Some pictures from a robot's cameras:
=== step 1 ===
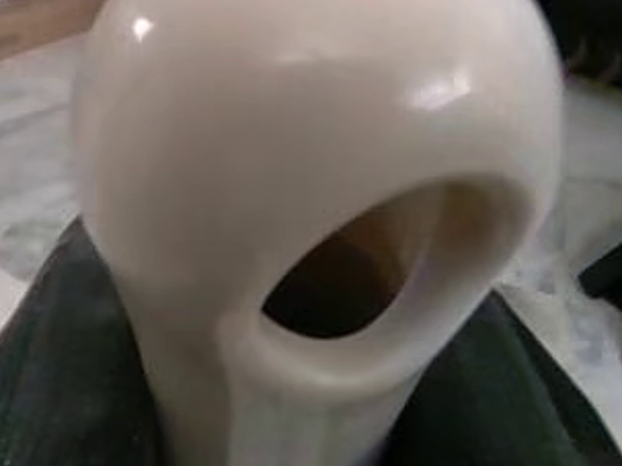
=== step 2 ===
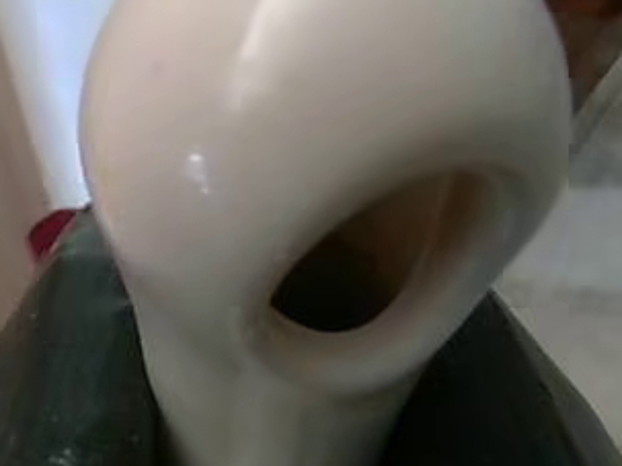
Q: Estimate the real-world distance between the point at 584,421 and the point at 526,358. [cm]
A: 0.6 cm.
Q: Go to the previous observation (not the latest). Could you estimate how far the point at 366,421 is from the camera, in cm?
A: 6.6 cm.
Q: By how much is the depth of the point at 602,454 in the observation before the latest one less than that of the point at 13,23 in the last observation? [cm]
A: 87.1 cm.
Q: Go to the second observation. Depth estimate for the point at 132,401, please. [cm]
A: 6.3 cm.
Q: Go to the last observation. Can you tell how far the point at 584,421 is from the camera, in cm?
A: 7.3 cm.
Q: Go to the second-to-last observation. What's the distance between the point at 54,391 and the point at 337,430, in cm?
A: 2.2 cm.
